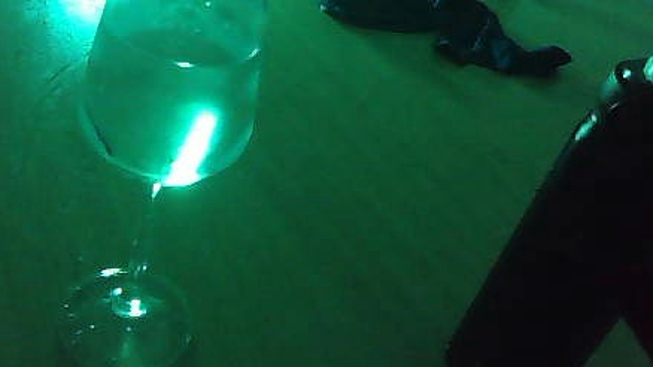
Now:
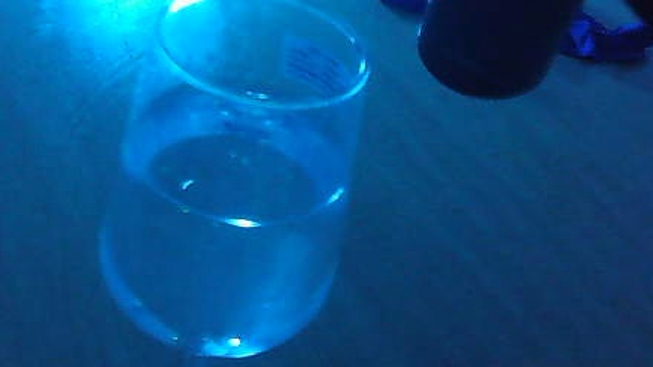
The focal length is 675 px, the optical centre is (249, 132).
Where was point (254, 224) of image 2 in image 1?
[191, 65]
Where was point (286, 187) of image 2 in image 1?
[212, 40]
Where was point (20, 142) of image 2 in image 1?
[5, 96]
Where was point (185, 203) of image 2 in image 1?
[143, 49]
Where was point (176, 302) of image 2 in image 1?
[133, 131]
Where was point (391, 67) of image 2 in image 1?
[332, 66]
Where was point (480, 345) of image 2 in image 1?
[386, 268]
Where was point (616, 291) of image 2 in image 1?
[505, 240]
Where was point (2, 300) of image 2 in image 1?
out of view
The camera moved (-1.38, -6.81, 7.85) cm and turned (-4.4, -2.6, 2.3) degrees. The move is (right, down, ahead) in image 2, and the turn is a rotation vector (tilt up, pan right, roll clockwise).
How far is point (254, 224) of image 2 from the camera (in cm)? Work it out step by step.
Same point in image 1: (191, 65)
Lens distortion: small
Without the rotation = (191, 65) rotated by (4.4, 2.6, -2.3) degrees = (218, 14)
Parallax in y = 14 - 224 = -210 px
Pixels from centre = 14 - 132 = -118 px
Depth = (focal length × move down - pixels from centre × move ahead) / parallax = (675 × (-6.81) - (-118) × 7.85) / (-210) = (-4596.75 - (-926.3)) / (-210) = -3670.45 / (-210) = 17.5 cm
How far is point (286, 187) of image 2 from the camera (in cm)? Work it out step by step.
Same point in image 1: (212, 40)
Lens distortion: small
Without the rotation = (212, 40) rotated by (4.4, 2.6, -2.3) degrees = (238, -12)
Parallax in y = -12 - 187 = -199 px
Pixels from centre = -12 - 132 = -144 px
Depth = (focal length × move down - pixels from centre × move ahead) / parallax = (675 × (-6.81) - (-144) × 7.85) / (-199) = (-4596.75 - (-1130.4)) / (-199) = -3466.35 / (-199) = 17.4 cm
